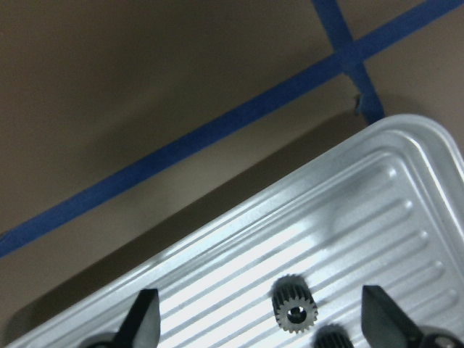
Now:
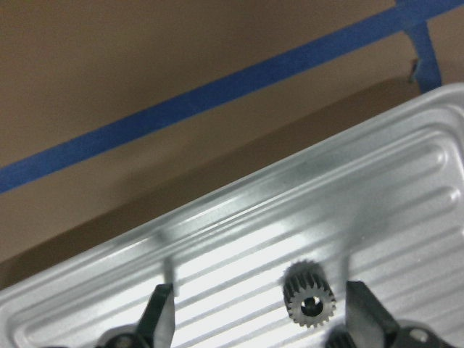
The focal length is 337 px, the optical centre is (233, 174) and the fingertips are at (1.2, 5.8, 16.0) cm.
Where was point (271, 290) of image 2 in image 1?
[261, 304]
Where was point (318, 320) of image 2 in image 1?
[304, 325]
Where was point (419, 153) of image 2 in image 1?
[371, 173]
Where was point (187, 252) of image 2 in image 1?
[182, 280]
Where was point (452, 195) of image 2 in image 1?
[406, 205]
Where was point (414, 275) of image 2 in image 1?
[383, 277]
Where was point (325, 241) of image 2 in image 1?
[302, 257]
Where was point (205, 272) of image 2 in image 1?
[200, 295]
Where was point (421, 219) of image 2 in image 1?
[382, 228]
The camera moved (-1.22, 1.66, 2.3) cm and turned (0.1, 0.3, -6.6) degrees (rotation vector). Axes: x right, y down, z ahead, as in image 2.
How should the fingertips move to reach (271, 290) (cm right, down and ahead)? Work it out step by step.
In image 1: (261, 304)
Lens distortion: small
Corrected for the turn = (261, 304) rotated by (-0.1, -0.3, 6.6) degrees = (244, 307)
Shift in x = 244 - 271 = -27 px
Pixels from centre = 244 - 233 = 11 px
Depth = (focal length * move right - pixels from centre * move ahead) / shift = (337 * (-1.22) - 11 * 2.3) / (-27) = (-411.14 - 25.3) / (-27) = -436.44 / (-27) = 16.2 cm
Right of the camera = (x - centre x) * depth / focal length = (271 - 233) * 16.2 / 337 = 1.8 cm
Down from the camera = (y - centre y) * depth / focal length = (290 - 174) * 16.2 / 337 = 5.6 cm
Offset = (right, down, depth) - fingertips = (1.8, 5.6, 16.2) - (1.2, 5.8, 16.0) = (0.6, -0.2, 0.2) cm
Between the fingers? yes
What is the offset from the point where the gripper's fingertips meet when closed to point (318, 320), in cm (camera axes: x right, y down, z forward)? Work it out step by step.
In image 1: (304, 325)
Lens distortion: small
Corrected for the turn = (304, 325) rotated by (-0.1, -0.3, 6.6) degrees = (284, 333)
Shift in x = 284 - 318 = -34 px
Pixels from centre = 284 - 233 = 51 px
Depth = (focal length * move right - pixels from centre * move ahead) / shift = (337 * (-1.22) - 51 * 2.3) / (-34) = (-411.14 - 117.3) / (-34) = -528.44 / (-34) = 15.5 cm
Right of the camera = (x - centre x) * depth / focal length = (318 - 233) * 15.5 / 337 = 3.9 cm
Down from the camera = (y - centre y) * depth / focal length = (320 - 174) * 15.5 / 337 = 6.7 cm
Offset = (right, down, depth) - fingertips = (3.9, 6.7, 15.5) - (1.2, 5.8, 16.0) = (2.7, 0.9, -0.5) cm
Between the fingers? maybe
